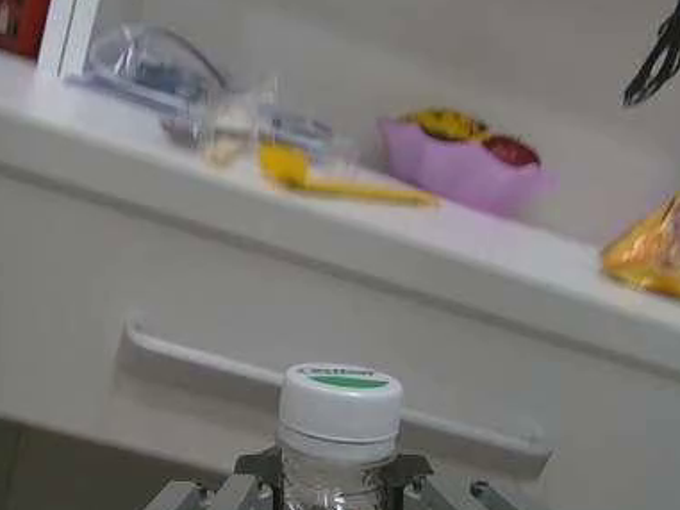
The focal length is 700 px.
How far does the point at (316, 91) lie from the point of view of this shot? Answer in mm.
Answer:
856mm
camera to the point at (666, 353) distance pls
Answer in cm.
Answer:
41.2cm
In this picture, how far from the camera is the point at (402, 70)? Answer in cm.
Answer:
86.9cm
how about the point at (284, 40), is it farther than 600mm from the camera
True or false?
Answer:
True
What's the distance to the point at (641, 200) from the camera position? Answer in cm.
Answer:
95.1cm
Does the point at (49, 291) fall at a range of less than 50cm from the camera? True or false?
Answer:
True
